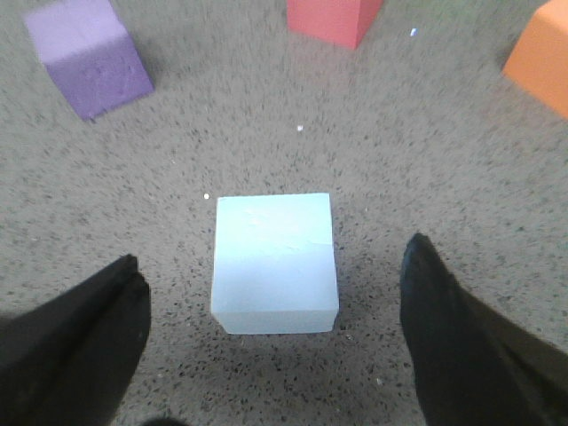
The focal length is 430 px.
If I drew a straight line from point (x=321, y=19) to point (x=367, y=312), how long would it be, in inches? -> About 8.9in apart.
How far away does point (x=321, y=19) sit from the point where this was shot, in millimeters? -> Around 344mm.
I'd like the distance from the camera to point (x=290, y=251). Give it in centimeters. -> 21.2cm.
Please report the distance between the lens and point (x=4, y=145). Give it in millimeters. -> That's 323mm.
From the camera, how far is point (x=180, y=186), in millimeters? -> Close to 300mm.
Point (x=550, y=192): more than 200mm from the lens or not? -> Yep.
